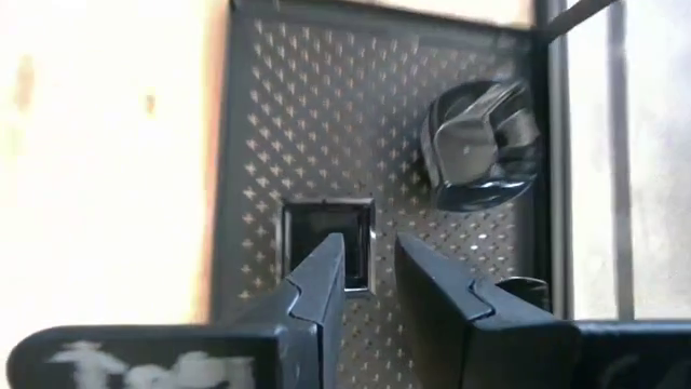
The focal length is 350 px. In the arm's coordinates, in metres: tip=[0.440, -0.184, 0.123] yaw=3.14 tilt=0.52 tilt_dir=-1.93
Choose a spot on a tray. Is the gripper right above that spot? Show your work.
Tray: at (341, 68)
Going straight down, the gripper lands at: (322, 245)
Offset right in the image ≈ 0.011 m
Offset up in the image ≈ 0.121 m
Image right, in the arm's axes = (cos(yaw), sin(yaw)) = (cos(3.14), sin(3.14)) = (-1.000, 0.002)
Image up, in the arm's axes = (-sin(yaw), cos(yaw)) = (-0.002, -1.000)
Move = offset right × image right + offset up × image up = 0.011 × (-1.000, 0.002) + 0.121 × (-0.002, -1.000) = (-0.011, -0.121) m
Goal = tip + move = (0.440, -0.184) + (-0.011, -0.121) = (0.429, -0.305) m
Length of the move = √((-0.011)² + (-0.121)²) = 0.121 m
Lined up (within 0.02 m)? 0.121 ≥ 0.02, so no
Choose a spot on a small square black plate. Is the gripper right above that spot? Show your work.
Small square black plate: at (313, 217)
Going straight down, the gripper lands at: (322, 245)
Offset right in the image ≈ -0.007 m
Offset up in the image ≈ 0.018 m
Image right, in the arm's axes = (cos(yaw), sin(yaw)) = (cos(3.14), sin(3.14)) = (-1.000, 0.002)
Image up, in the arm's axes = (-sin(yaw), cos(yaw)) = (-0.002, -1.000)
Move = offset right × image right + offset up × image up = -0.007 × (-1.000, 0.002) + 0.018 × (-0.002, -1.000) = (0.007, -0.018) m
Goal = tip + move = (0.440, -0.184) + (0.007, -0.018) = (0.447, -0.202) m
Length of the move = √(0.007² + (-0.018)²) = 0.019 m
Lined up (within 0.02 m)? 0.019 < 0.02, so yes
